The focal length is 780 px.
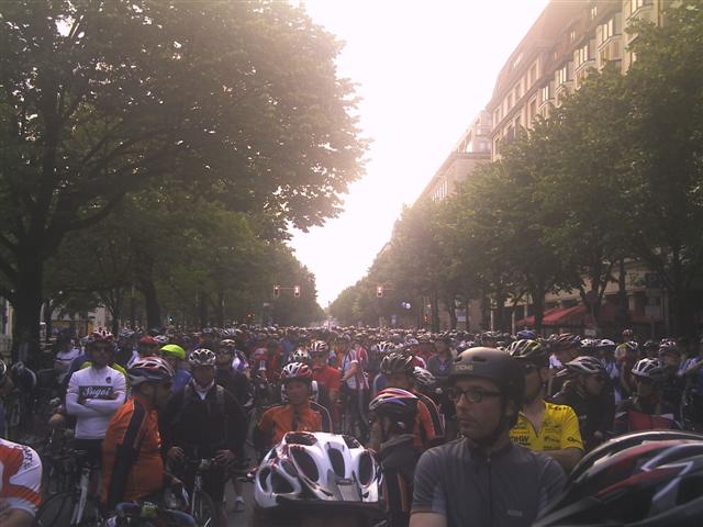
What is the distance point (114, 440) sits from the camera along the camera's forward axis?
17.0ft

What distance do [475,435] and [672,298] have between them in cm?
2819

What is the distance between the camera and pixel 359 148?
20.3 metres

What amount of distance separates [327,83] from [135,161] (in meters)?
5.97

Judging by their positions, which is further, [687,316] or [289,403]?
[687,316]

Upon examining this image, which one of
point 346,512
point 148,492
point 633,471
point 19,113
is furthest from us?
point 19,113

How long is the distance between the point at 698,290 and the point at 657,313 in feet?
34.6

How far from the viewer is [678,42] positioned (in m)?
18.3

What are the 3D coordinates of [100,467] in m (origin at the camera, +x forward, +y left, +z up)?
(7.48, 2.41, -1.96)

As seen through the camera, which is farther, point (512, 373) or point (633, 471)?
point (512, 373)

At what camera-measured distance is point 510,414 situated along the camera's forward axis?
2.74 meters

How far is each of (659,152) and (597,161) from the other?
315cm

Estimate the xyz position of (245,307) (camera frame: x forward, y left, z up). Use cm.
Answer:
(6788, 925, -388)

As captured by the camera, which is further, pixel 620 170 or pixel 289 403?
pixel 620 170

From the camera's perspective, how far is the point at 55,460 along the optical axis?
26.9ft

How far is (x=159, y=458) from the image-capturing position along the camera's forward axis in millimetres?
5516

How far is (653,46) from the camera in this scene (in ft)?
65.5

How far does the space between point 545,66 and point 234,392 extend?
2150 inches

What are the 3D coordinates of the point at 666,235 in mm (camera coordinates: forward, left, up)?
(23906, -9677, 861)

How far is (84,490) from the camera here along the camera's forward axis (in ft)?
23.4

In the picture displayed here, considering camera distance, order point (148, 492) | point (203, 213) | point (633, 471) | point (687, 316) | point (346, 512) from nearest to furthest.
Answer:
point (633, 471), point (346, 512), point (148, 492), point (203, 213), point (687, 316)

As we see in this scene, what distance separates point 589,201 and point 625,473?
24.4 meters

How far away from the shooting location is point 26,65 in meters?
17.1
